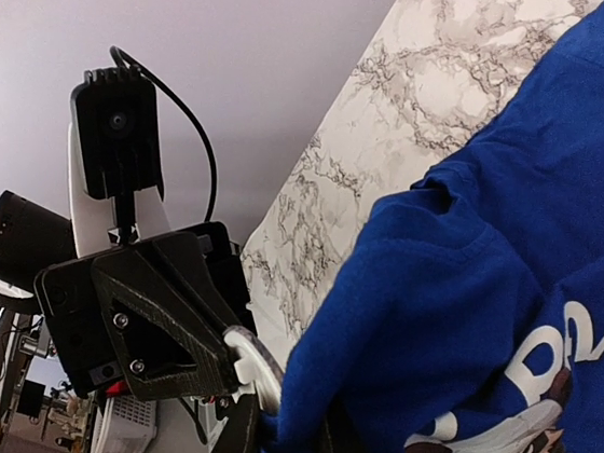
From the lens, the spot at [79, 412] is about 249.0 cm away.
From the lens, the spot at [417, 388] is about 9.7 cm away.
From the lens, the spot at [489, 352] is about 10.8 cm away.
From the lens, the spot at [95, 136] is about 13.0 cm away.
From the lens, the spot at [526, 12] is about 22.6 cm away.
